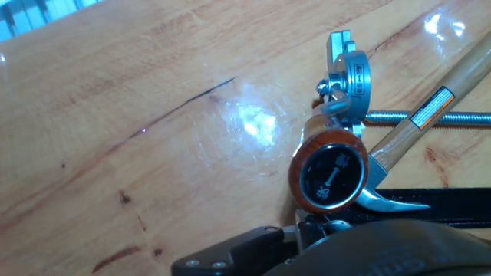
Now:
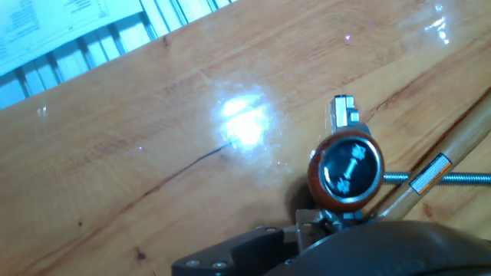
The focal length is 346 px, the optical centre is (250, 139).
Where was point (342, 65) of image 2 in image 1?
[339, 5]
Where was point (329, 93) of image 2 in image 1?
[325, 33]
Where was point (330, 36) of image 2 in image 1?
out of view
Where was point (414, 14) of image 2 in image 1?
out of view
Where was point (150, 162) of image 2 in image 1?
[138, 103]
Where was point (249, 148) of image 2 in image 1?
[241, 89]
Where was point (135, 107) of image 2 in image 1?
[123, 47]
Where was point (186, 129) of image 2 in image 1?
[176, 70]
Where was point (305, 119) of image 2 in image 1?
[300, 59]
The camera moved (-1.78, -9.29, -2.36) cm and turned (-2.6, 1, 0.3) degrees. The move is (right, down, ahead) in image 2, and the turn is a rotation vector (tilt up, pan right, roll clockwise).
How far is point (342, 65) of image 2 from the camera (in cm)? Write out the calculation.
In image 1: (339, 5)
Lens distortion: small
With the camera's turn undone = (339, 5) rotated by (2.6, -1, -0.3) degrees = (333, -13)
Shift in y = -13 - 65 = -78 px
Pixels from centre = -13 - 139 = -152 px
Depth = (focal length · move down - pixels from centre · move ahead) / shift = (346 · (-9.29) - (-152) · (-2.36)) / (-78) = (-3214.34 - 358.72) / (-78) = -3573.06 / (-78) = 45.8 cm
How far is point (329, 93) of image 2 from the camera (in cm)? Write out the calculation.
In image 1: (325, 33)
Lens distortion: small
With the camera's turn undone = (325, 33) rotated by (2.6, -1, -0.3) degrees = (319, 16)
Shift in y = 16 - 93 = -77 px
Pixels from centre = 16 - 139 = -123 px
Depth = (focal length · move down - pixels from centre · move ahead) / shift = (346 · (-9.29) - (-123) · (-2.36)) / (-77) = (-3214.34 - 290.28) / (-77) = -3504.62 / (-77) = 45.5 cm
